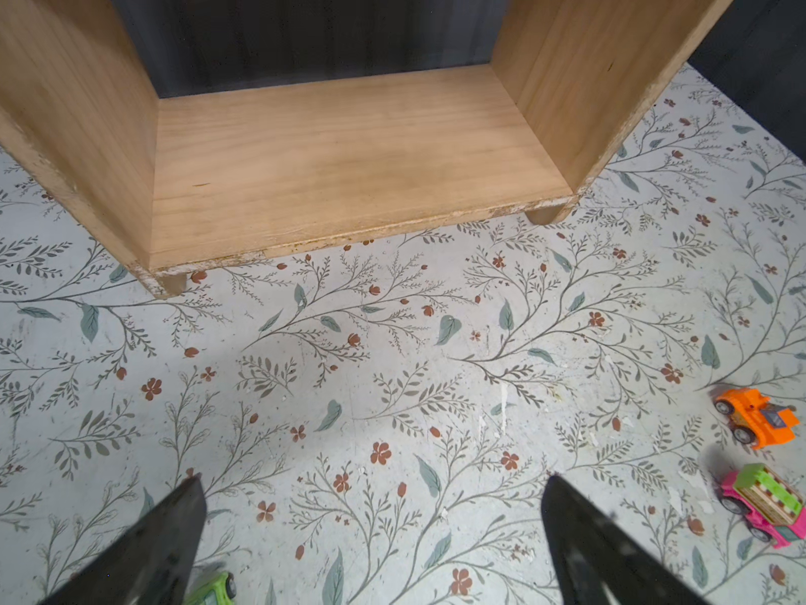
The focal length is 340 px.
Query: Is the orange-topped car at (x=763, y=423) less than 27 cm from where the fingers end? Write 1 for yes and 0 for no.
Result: 0
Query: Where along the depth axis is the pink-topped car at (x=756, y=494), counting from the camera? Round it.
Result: 24 cm.
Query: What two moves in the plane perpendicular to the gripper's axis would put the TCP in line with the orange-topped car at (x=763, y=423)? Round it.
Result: 32 cm to the right, then 12 cm down.
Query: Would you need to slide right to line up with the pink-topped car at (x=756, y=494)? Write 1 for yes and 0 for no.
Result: 1
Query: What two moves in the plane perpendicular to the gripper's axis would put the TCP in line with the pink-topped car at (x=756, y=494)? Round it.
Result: 28 cm to the right, then 14 cm down.
